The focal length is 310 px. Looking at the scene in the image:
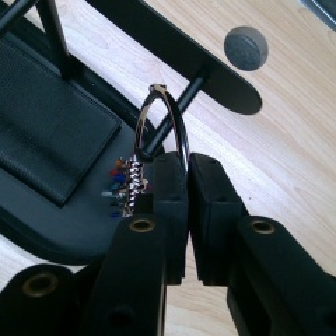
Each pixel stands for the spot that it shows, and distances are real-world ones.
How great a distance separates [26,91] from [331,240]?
34.3 cm

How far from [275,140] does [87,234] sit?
21.3cm

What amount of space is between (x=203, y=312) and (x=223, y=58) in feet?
0.851

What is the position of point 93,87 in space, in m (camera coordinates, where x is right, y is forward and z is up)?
(-0.072, 0.288, 0.077)

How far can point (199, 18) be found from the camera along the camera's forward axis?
1.043ft

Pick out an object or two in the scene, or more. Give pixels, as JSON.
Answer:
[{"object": "key ring", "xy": [163, 121]}]

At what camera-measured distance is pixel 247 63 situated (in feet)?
1.058

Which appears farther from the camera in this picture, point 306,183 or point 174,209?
point 306,183

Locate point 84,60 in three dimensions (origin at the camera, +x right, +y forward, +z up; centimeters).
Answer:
(-8.2, 29.5, 10.5)

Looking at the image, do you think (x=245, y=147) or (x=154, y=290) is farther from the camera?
(x=245, y=147)

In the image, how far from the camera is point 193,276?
0.298 m

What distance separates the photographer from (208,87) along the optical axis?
128mm

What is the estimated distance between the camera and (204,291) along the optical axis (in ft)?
0.982

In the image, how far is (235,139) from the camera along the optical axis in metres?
0.316

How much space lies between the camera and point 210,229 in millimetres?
81

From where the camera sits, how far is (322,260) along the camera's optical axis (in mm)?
324

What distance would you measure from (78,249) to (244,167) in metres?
0.182
